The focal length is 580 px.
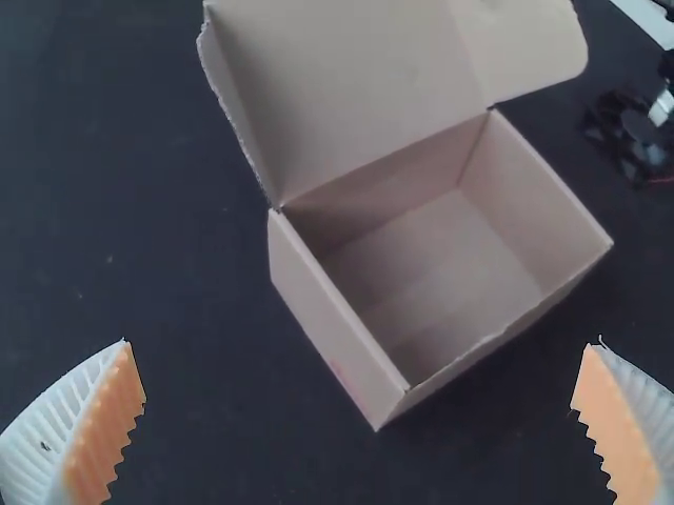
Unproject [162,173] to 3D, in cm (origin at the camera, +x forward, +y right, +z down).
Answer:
(42.6, -15.7, -7.0)

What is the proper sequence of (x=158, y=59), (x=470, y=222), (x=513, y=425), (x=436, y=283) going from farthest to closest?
1. (x=158, y=59)
2. (x=470, y=222)
3. (x=436, y=283)
4. (x=513, y=425)

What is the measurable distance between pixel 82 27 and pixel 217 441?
1.482ft

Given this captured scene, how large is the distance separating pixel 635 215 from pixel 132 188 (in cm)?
43.6

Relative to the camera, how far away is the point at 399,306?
1.306 feet

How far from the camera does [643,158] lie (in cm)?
49.4

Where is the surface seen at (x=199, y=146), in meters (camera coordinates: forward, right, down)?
(0.443, -0.131, -0.093)

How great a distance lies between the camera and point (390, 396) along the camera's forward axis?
0.966 feet

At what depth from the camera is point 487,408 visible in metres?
0.374

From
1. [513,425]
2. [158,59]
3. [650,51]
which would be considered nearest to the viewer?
[513,425]

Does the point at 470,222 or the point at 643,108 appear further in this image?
the point at 643,108

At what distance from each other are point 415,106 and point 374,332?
0.493 feet

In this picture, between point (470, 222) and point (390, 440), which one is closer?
point (390, 440)

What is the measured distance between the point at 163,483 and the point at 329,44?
283 millimetres

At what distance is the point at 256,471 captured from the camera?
13.03 inches

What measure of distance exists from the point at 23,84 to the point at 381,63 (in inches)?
14.72

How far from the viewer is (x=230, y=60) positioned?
289 mm

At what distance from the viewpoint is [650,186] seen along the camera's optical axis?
505 mm

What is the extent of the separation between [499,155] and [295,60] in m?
0.166

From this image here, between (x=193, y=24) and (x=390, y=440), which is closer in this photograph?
(x=390, y=440)

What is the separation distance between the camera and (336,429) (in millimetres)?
353

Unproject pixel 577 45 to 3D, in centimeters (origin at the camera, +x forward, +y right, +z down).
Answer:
(32.2, 13.6, -13.8)

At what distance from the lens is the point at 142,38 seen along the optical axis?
502 millimetres
